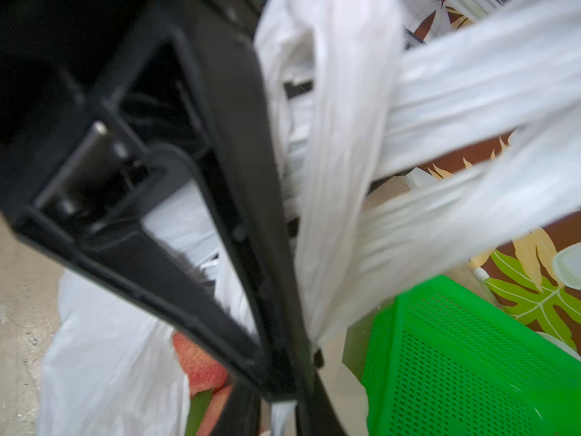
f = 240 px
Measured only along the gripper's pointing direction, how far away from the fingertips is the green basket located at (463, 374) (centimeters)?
Approximately 17.2cm.
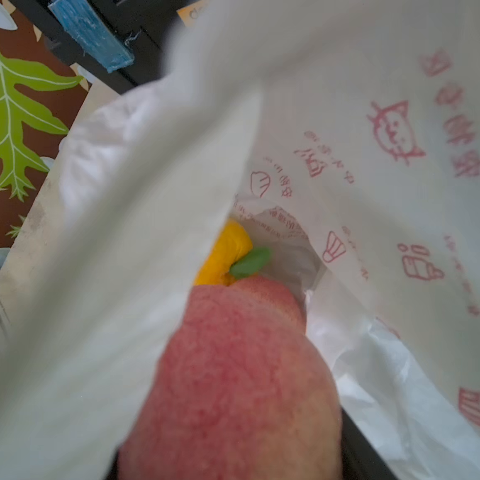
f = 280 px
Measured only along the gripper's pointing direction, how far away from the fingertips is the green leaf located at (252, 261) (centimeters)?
Approximately 11.1cm.
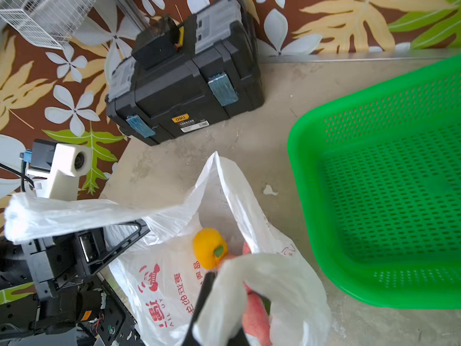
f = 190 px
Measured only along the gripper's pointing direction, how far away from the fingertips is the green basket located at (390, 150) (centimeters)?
Approximately 25.6cm.
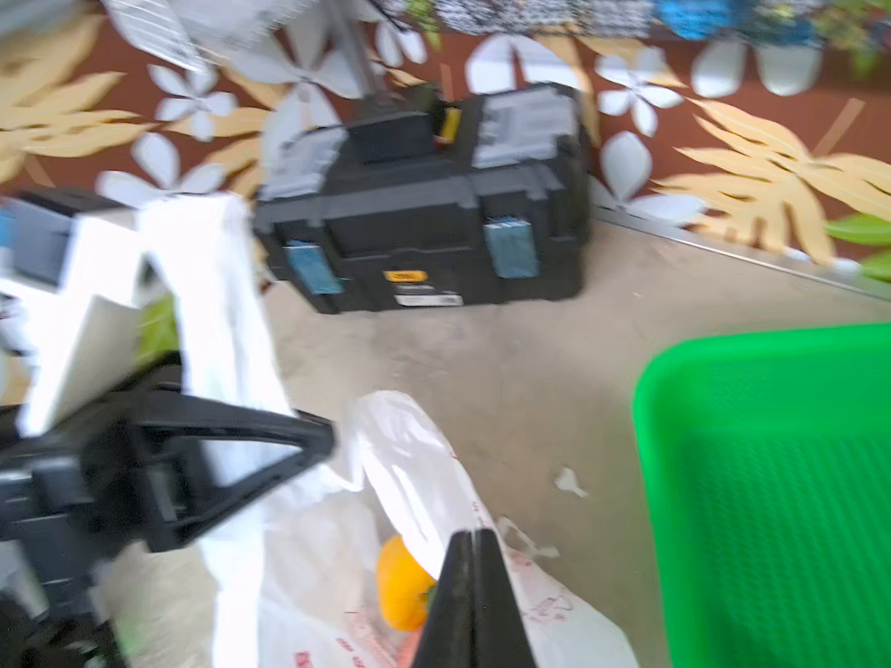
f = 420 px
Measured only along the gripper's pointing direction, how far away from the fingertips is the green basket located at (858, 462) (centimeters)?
Approximately 20.5cm.
